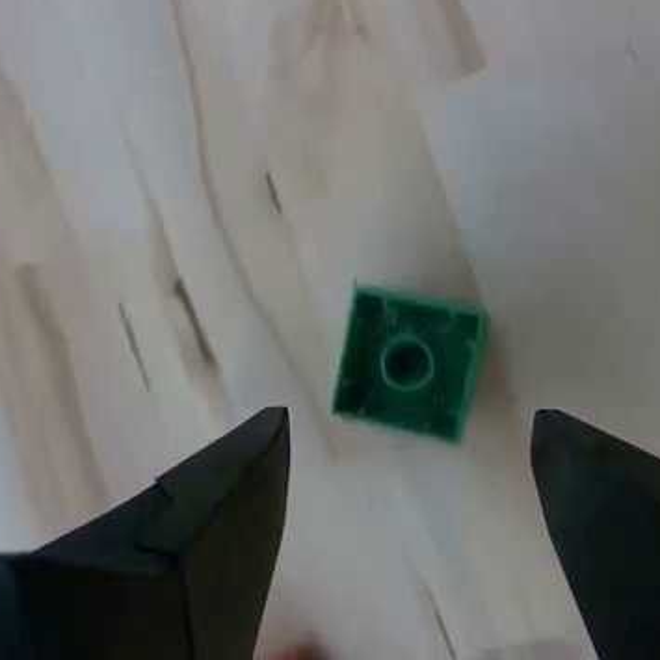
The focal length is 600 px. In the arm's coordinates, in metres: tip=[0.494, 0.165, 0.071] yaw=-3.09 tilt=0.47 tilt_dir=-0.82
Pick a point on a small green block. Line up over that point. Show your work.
Small green block: at (409, 363)
Where the gripper would land: (450, 412)
Offset right in the image ≈ -0.009 m
Offset up in the image ≈ 0.012 m
Image right, in the arm's axes = (cos(yaw), sin(yaw)) = (cos(-3.09), sin(-3.09)) = (-0.999, -0.052)
Image up, in the arm's axes = (-sin(yaw), cos(yaw)) = (0.052, -0.999)
Move = offset right × image right + offset up × image up = -0.009 × (-0.999, -0.052) + 0.012 × (0.052, -0.999) = (0.010, -0.012) m
Goal = tip + move = (0.494, 0.165) + (0.010, -0.012) = (0.504, 0.153) m
Distance to move = √(0.010² + (-0.012)²) = 0.016 m
Lined up already (within 0.02 m)? 0.016 < 0.02, so yes
